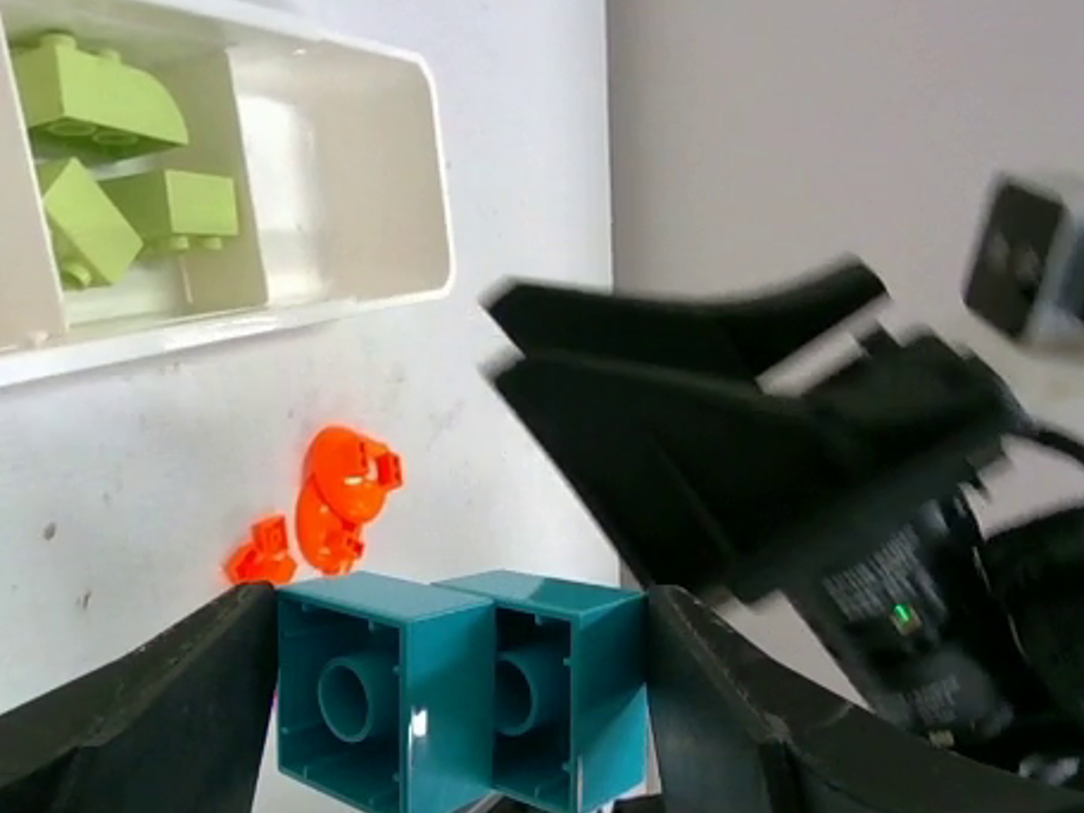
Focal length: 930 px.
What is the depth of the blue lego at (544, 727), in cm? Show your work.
Real size ≈ 3.6 cm
Opposite edges: (541, 577), (547, 810)
Size in the image = √((547 − 541)² + (810 − 577)²) = 233 px
Depth = focal length × real size / size in the image = 930 × 3.6 / 233 = 14.4 cm
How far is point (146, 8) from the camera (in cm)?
25.4
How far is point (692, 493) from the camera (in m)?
0.24
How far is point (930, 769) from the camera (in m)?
0.08
